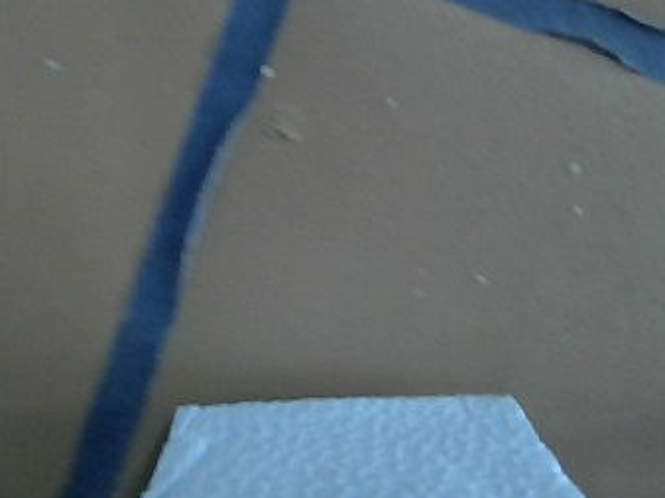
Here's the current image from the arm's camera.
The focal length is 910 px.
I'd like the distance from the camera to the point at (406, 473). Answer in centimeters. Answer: Looks like 13.8 centimeters.
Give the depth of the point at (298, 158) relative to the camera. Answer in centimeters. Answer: Depth: 16.7 centimeters.
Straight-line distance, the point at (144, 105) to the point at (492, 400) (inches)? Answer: 3.3 inches
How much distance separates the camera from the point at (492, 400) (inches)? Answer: 6.7 inches, roughly.
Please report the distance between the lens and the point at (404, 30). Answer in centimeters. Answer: The point at (404, 30) sits about 16.4 centimeters away.
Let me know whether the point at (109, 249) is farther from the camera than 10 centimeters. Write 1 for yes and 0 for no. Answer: 1
